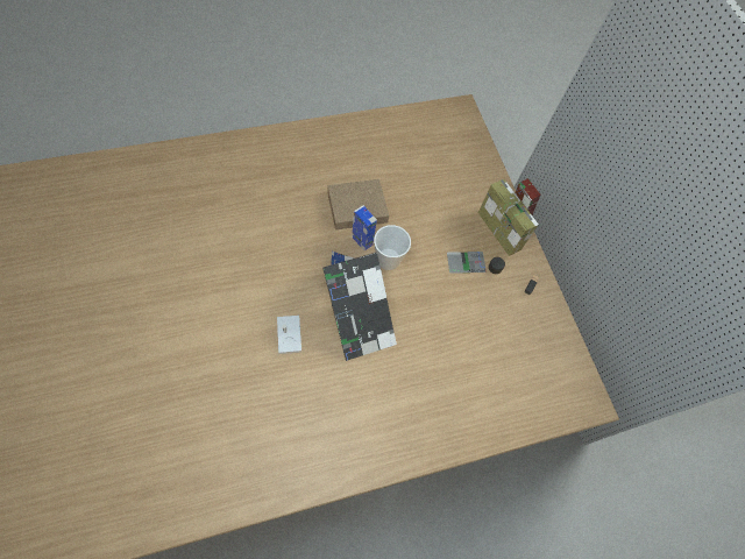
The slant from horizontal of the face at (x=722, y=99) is 90 deg.
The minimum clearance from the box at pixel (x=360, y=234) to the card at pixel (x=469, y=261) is 17 centimetres.
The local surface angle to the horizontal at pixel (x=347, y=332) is 41 deg.
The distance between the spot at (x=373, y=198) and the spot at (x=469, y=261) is 27 centimetres.
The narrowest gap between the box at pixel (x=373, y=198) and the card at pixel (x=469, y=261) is 16 centimetres.
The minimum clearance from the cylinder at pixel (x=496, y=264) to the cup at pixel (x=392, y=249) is 20 centimetres.
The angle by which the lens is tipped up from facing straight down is 26 deg.
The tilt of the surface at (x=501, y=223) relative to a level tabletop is 90 deg.
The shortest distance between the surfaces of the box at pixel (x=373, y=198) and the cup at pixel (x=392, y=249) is 6 centimetres.
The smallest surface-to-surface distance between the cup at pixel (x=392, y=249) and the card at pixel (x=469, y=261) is 11 centimetres.
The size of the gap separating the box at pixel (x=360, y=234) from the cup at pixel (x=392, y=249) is 1 centimetre.
